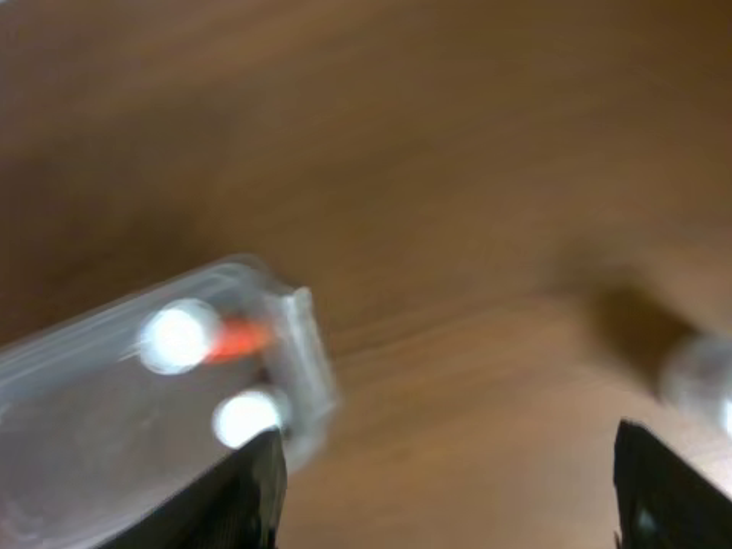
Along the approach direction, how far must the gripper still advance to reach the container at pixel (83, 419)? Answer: 0.244 m
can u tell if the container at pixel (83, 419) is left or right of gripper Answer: left
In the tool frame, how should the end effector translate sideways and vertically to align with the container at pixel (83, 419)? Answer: left by 0.287 m, down by 0.206 m
